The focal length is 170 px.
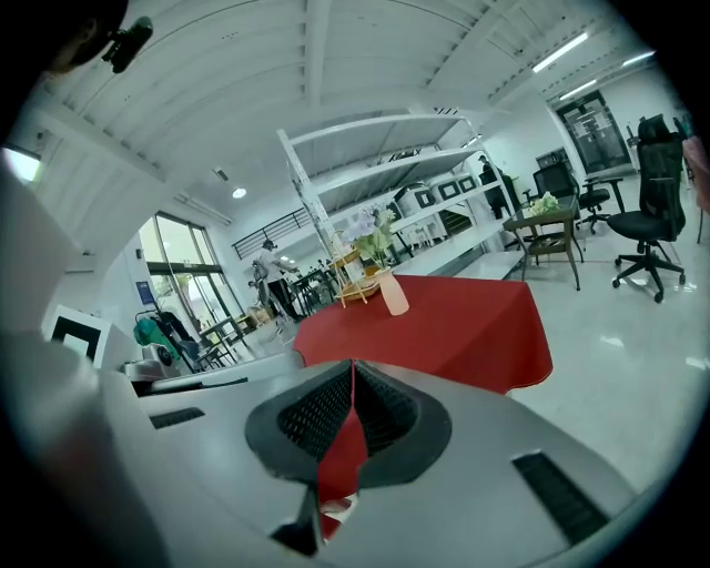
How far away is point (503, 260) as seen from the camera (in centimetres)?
159.8

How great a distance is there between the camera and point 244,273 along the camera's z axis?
537.9 centimetres

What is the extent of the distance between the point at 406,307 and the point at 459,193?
148.8cm

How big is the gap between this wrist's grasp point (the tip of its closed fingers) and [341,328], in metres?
0.467

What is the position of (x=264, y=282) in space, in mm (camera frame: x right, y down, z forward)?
(-1832, 24, 3136)

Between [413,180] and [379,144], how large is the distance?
1.684 feet

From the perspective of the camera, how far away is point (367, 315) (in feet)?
1.804

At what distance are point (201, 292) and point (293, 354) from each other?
18.642ft

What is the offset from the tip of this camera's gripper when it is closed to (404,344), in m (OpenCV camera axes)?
(0.104, 0.074, 0.211)

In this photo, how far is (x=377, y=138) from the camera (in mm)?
1243

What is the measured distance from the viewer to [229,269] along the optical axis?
5.284m

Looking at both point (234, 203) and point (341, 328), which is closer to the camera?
point (341, 328)

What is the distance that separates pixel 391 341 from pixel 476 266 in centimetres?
206.6

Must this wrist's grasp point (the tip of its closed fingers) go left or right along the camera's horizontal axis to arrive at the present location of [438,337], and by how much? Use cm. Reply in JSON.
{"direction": "right", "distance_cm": 16.0}

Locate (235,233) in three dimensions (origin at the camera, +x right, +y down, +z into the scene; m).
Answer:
(-4.382, -1.743, 5.258)

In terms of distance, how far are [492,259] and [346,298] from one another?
2063 millimetres

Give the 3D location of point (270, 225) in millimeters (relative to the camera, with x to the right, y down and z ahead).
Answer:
(-3033, -1968, 5425)

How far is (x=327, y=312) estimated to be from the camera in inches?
33.63

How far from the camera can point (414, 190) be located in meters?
1.180

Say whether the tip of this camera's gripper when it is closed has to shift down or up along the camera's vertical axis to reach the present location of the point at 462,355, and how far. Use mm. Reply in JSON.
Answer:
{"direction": "down", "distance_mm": 65}

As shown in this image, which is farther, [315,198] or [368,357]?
[315,198]

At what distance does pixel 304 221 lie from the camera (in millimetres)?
5611

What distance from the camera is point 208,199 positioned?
4079mm

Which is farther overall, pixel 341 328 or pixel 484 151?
pixel 484 151

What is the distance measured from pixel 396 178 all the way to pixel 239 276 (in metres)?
6.122

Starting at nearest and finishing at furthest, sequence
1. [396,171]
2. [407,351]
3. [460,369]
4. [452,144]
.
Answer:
[460,369]
[407,351]
[396,171]
[452,144]

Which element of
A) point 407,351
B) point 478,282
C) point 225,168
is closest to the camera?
point 407,351
